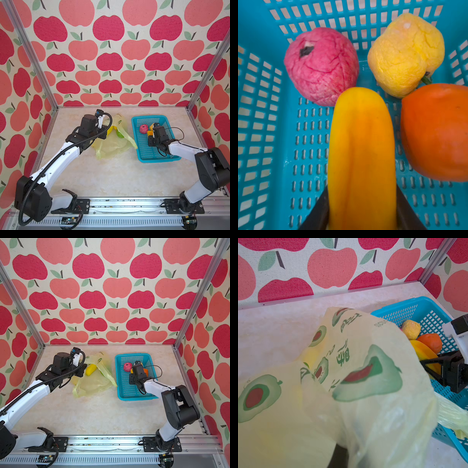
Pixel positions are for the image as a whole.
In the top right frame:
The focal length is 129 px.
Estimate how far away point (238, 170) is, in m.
0.11
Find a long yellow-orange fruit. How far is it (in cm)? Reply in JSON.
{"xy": [361, 149], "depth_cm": 7.5}
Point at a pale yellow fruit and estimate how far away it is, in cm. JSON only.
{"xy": [404, 53], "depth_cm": 10.5}
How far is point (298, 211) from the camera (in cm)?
13.2
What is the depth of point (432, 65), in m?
0.11
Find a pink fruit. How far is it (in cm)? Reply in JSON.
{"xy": [321, 65], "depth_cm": 11.0}
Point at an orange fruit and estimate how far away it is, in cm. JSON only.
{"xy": [454, 131], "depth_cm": 7.9}
